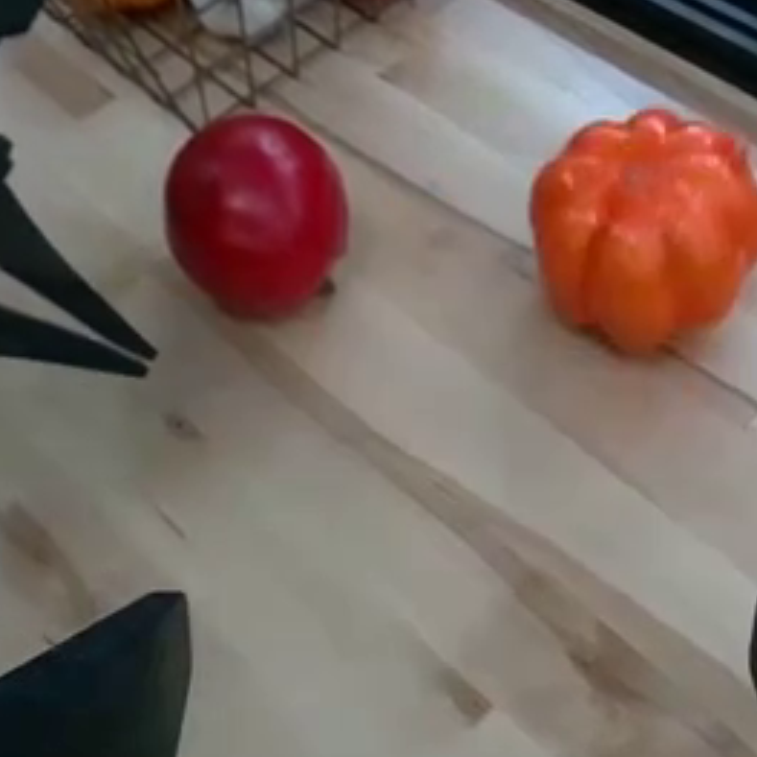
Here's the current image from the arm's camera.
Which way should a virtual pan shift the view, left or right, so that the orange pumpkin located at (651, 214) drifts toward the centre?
right
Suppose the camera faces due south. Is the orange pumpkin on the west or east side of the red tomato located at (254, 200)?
west
